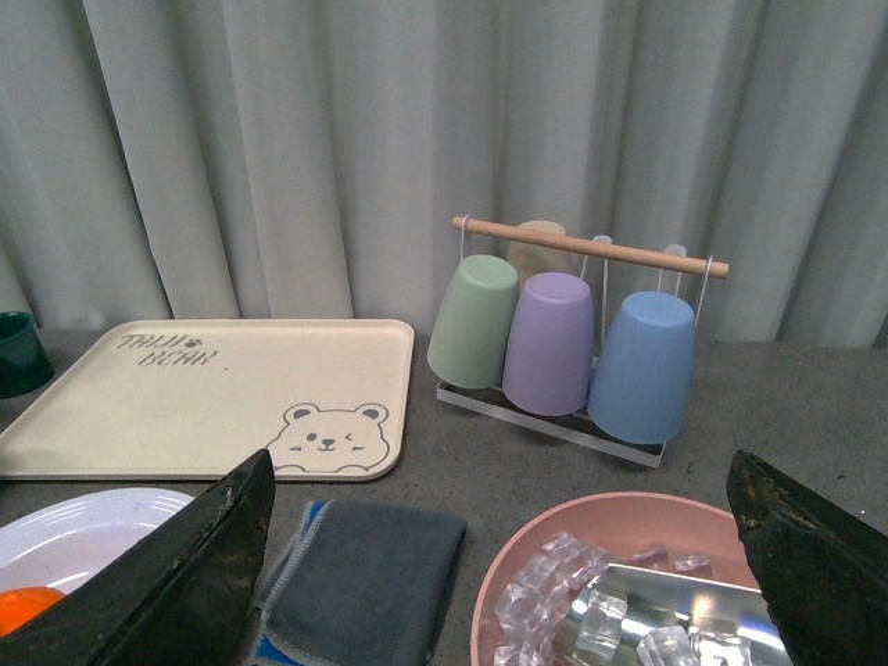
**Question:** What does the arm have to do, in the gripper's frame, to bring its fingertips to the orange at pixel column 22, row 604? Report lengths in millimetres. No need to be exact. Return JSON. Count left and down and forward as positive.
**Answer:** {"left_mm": 253, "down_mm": 222, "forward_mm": 122}

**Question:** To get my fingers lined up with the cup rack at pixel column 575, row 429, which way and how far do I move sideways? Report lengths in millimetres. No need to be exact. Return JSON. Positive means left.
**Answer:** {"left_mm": -112}

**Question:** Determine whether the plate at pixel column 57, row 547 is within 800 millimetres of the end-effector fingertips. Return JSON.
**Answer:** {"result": true}

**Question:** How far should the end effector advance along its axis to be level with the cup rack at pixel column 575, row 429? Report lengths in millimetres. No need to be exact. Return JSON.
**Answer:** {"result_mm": 327}

